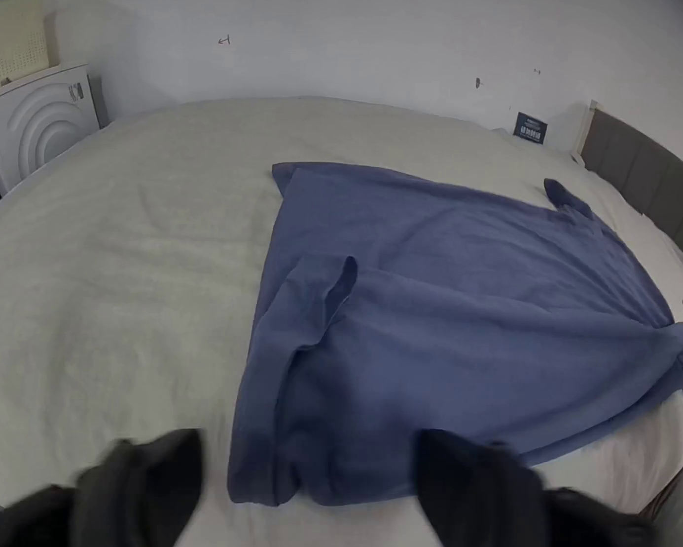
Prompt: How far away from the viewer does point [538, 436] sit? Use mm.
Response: 144mm

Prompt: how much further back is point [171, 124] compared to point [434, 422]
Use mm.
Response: 418mm

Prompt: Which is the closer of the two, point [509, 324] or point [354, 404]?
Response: point [354, 404]

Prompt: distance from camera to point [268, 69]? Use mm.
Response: 886mm

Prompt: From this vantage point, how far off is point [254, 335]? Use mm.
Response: 156mm

